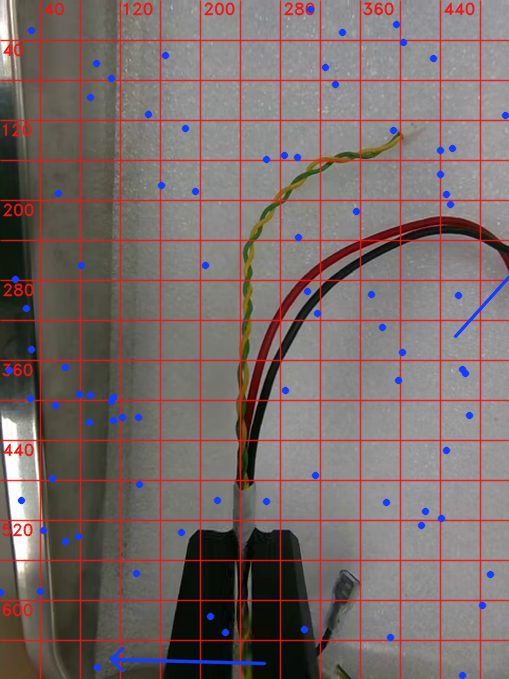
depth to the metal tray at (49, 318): 0.099m
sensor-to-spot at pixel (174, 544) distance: 0.141m
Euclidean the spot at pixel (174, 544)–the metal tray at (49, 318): 0.088m
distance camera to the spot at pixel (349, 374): 0.119m
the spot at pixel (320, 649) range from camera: 0.147m
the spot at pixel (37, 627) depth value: 0.124m
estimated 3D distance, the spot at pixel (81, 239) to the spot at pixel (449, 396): 0.108m
